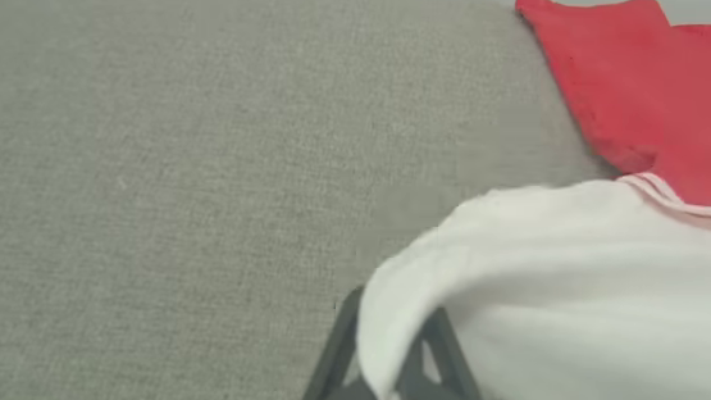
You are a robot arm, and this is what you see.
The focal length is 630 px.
The range from the camera to the spot at (80, 28) is 36.7 cm.
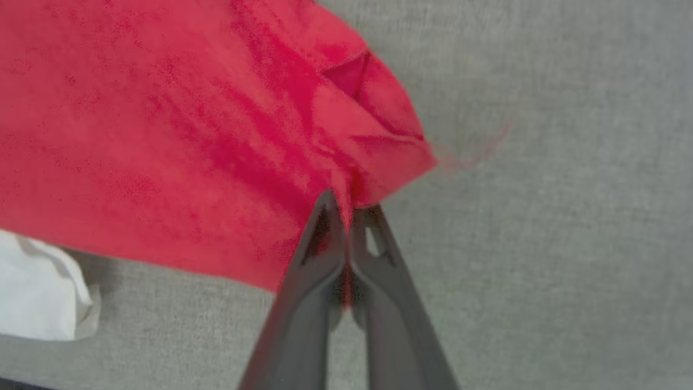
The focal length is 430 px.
The range from the camera to the spot at (618, 157) is 13.9 cm.
